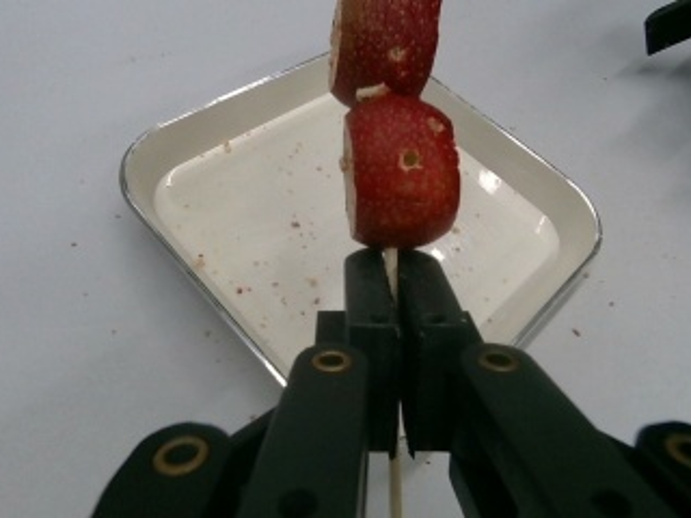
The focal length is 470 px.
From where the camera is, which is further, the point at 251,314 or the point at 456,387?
the point at 251,314

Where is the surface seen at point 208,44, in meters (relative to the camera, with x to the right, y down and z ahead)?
(-0.072, -0.113, 0.244)

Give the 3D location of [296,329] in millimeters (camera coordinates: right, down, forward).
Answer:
(-17, 24, 163)

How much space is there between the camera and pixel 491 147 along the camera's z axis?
0.715ft

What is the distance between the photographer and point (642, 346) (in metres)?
0.185

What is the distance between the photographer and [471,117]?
0.219 m

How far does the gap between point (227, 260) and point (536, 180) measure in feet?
0.454

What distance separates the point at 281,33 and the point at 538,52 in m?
0.159

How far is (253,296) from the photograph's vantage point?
0.167 metres

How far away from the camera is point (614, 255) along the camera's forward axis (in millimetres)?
209

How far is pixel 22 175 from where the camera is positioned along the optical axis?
0.598 feet

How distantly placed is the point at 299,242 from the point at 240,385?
58 millimetres

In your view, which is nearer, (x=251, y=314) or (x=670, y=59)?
(x=251, y=314)

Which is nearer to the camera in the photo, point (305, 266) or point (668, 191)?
point (305, 266)

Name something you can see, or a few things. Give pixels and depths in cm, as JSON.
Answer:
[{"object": "white tray", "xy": [206, 130], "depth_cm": 19.6}, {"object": "fruit skewer", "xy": [400, 171], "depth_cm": 8.1}]

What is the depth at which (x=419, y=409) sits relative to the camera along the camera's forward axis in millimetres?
73

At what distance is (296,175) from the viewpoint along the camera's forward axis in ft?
0.657

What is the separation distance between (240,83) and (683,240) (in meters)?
0.226
